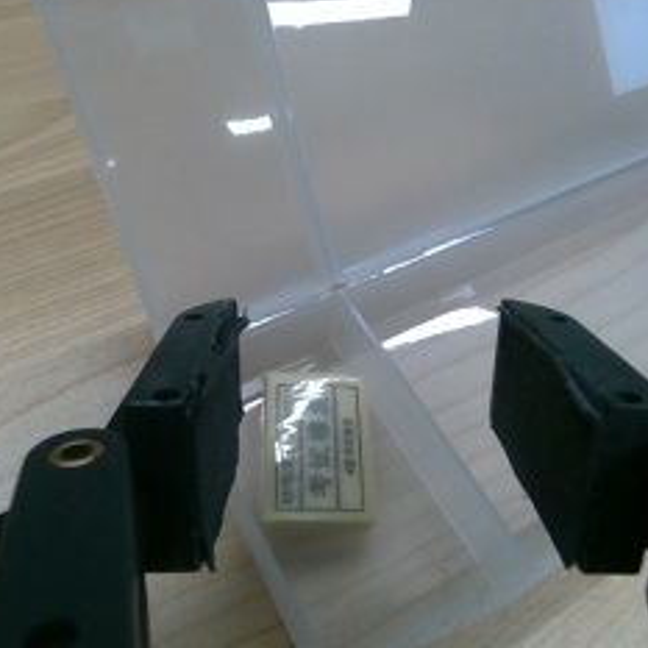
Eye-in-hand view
(1) gripper aperture needed for the eraser @ (315, 449)?
Solution: approx. 1 in
(2) Depth reading at the box @ (393, 154)?
Solution: approx. 6 in
(3) How far is the box @ (393, 154) located from the eraser @ (315, 449)?
Solution: approx. 3 in
